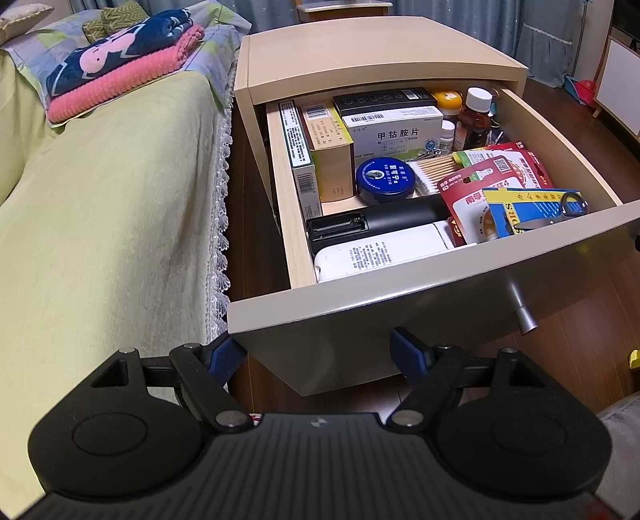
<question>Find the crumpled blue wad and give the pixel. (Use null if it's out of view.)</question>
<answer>null</answer>
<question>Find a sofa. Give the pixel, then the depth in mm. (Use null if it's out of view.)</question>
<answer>[100, 224], 289 millimetres</answer>
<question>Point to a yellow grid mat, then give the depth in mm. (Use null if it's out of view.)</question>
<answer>null</answer>
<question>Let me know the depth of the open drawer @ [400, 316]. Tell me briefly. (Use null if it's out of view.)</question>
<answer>In camera coordinates, the open drawer @ [400, 316] has a depth of 123 millimetres.</answer>
